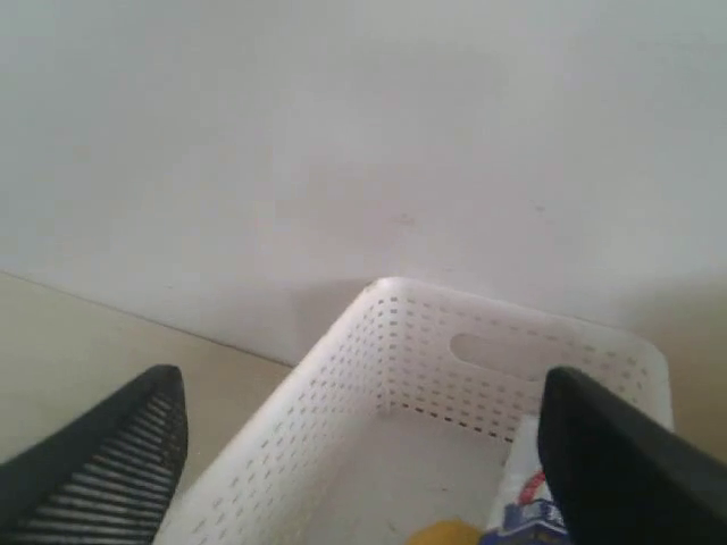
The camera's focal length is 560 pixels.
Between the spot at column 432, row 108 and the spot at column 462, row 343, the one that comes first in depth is the spot at column 432, row 108.
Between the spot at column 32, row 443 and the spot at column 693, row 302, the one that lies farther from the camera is the spot at column 32, row 443.
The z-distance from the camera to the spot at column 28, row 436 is thirty-one centimetres.
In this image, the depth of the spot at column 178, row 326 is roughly forty-one centimetres.
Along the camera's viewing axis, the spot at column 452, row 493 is twenty-nine centimetres out.
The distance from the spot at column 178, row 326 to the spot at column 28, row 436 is twelve centimetres.
